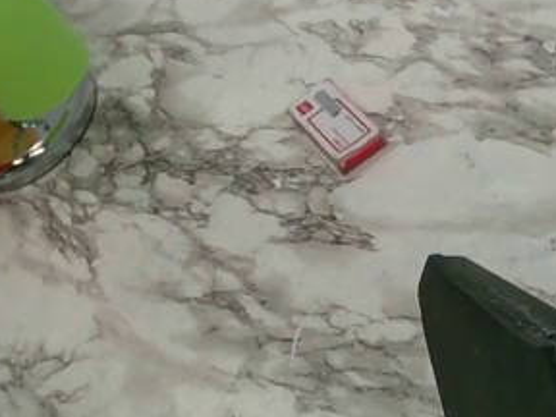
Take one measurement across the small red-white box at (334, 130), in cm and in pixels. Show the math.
Actual size: about 3.7 cm
Edge pixels: (319, 144), (359, 108)
Size in pixels = sqrt((359 - 319)^2 + (144 - 108)^2) = 54 px
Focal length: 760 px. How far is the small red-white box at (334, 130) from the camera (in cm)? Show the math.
Distance = focal length * actual size / size in pixels = 760 * 3.7 / 54 = 52.1 cm
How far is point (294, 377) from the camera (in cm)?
44.3
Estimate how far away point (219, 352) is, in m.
0.472
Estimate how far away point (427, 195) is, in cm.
47.8
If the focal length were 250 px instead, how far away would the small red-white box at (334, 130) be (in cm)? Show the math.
Distance = focal length * actual size / size in pixels = 250 * 3.7 / 54 = 17.1 cm
